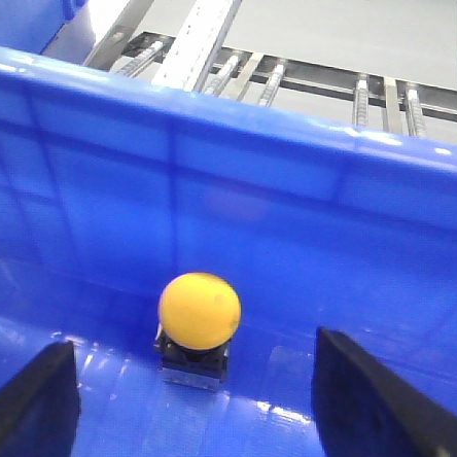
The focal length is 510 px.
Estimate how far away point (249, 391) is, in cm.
29.0
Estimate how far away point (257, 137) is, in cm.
19.2
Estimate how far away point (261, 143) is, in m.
0.194
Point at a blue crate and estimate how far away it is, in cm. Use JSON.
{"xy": [38, 190], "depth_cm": 26.6}
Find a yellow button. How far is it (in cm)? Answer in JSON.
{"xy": [199, 304], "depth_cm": 23.5}
